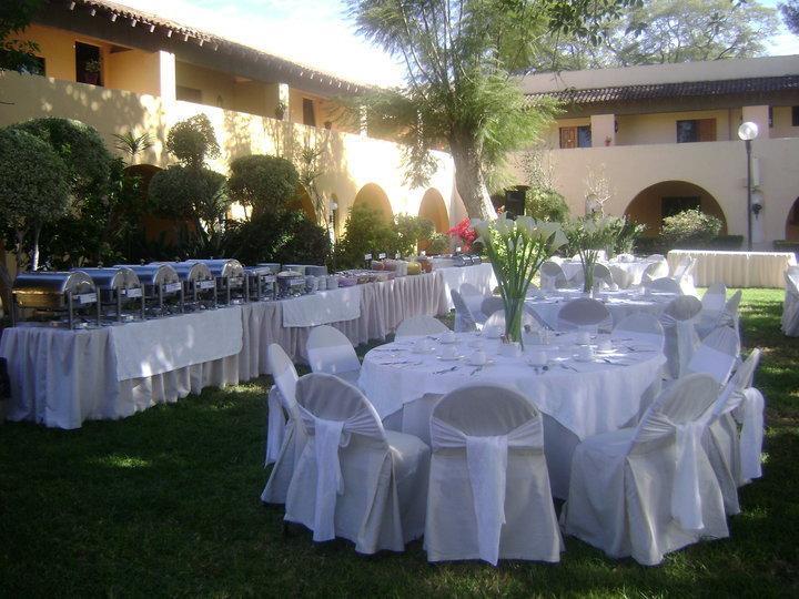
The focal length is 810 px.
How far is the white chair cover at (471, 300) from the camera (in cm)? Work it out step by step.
Edge pixels: (463, 283), (484, 321)
True span ≈ 41.4 cm
Apparent span = √((484 - 463)² + (321 - 283)²) = 43 px
Distance from the camera = focal length × true span / apparent span = 810 × 41.4 / 43 = 779.9 cm
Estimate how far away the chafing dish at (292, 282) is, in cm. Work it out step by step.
Edge pixels: (276, 284), (305, 284)
True span ≈ 29.1 cm
Apparent span = 305 - 276 = 29 px
Distance from the camera = focal length × true span / apparent span = 810 × 29.1 / 29 = 812.8 cm
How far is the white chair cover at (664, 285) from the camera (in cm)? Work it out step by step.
Edge pixels: (643, 284), (679, 286)
True span ≈ 37.6 cm
Apparent span = √((679 - 643)² + (286 - 284)²) = 36 px
Distance from the camera = focal length × true span / apparent span = 810 × 37.6 / 36 = 846.0 cm
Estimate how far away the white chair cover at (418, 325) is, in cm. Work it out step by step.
Edge pixels: (394, 335), (448, 328)
True span ≈ 37.2 cm
Apparent span = √((448 - 394)² + (335 - 328)²) = 54 px
Distance from the camera = focal length × true span / apparent span = 810 × 37.2 / 54 = 558.0 cm
